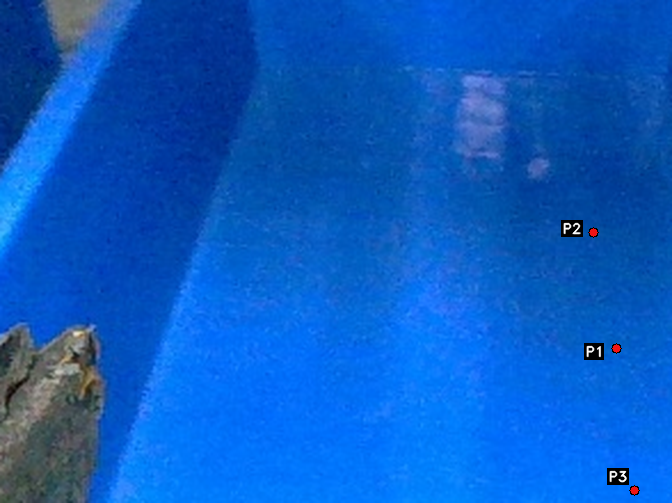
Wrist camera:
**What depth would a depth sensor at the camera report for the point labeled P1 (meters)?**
0.511 meters

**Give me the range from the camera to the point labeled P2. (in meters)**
0.577 meters

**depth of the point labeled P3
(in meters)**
0.449 meters

